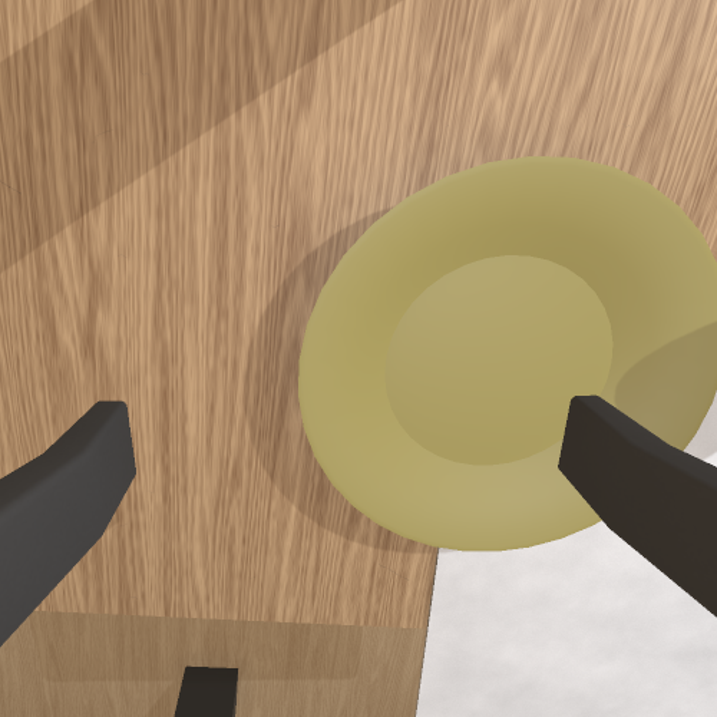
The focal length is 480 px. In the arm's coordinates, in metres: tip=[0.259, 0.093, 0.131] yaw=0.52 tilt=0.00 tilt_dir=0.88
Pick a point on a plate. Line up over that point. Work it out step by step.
Plate: at (504, 346)
Where the gripper would land: (327, 305)
Offset right in the image ≈ 0.087 m
Offset up in the image ≈ -0.026 m
Image right, in the arm's axes = (cos(yaw), sin(yaw)) = (cos(0.52), sin(0.52)) = (0.868, 0.497)
Image up, in the arm's axes = (-sin(yaw), cos(yaw)) = (-0.497, 0.868)
Move = offset right · image right + offset up · image up = 0.087 · (0.868, 0.497) + (-0.026) · (-0.497, 0.868) = (0.088, 0.021) m
Goal = tip + move = (0.259, 0.093) + (0.088, 0.021) = (0.347, 0.114) m
Length of the move = √(0.088² + 0.021²) = 0.090 m
Lined up to begin with (within 0.02 m)? 0.090 ≥ 0.02, so no
